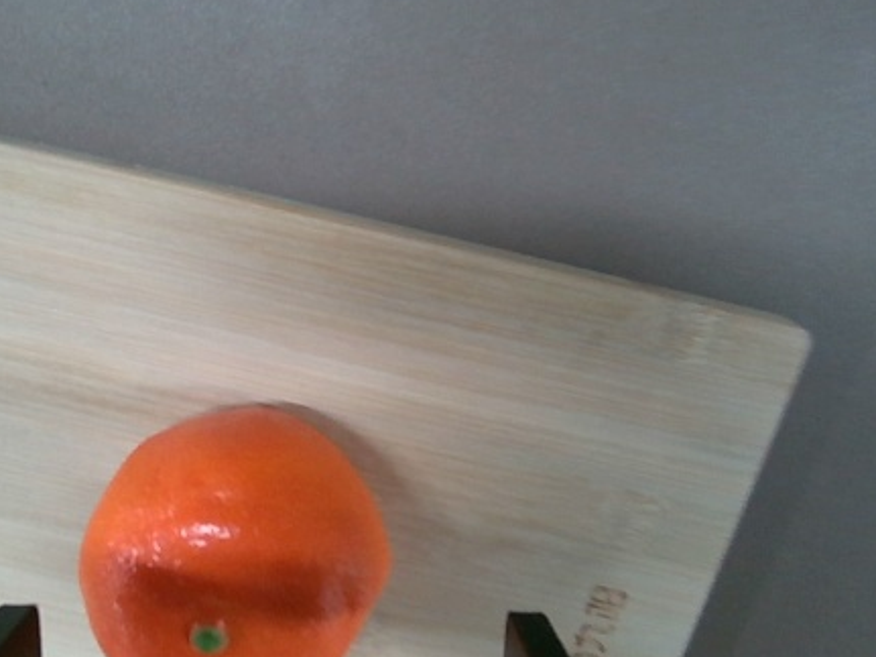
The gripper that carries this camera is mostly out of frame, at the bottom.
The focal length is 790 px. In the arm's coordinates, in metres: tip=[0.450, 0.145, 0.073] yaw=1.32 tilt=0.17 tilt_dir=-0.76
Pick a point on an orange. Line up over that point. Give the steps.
Orange: at (232, 570)
Where the gripper would land: (279, 630)
Offset right in the picture ≈ -0.010 m
Offset up in the picture ≈ 0.014 m
Picture right, in the arm's axes = (cos(yaw), sin(yaw)) = (cos(1.32), sin(1.32)) = (0.248, 0.969)
Picture up, in the arm's axes = (-sin(yaw), cos(yaw)) = (-0.969, 0.248)
Move = offset right × picture right + offset up × picture up = -0.010 × (0.248, 0.969) + 0.014 × (-0.969, 0.248) = (-0.016, -0.006) m
Target = tip + move = (0.450, 0.145) + (-0.016, -0.006) = (0.434, 0.139) m
Length of the move = √((-0.016)² + (-0.006)²) = 0.017 m
Lined up already (within 0.02 m)? 0.017 < 0.02, so yes
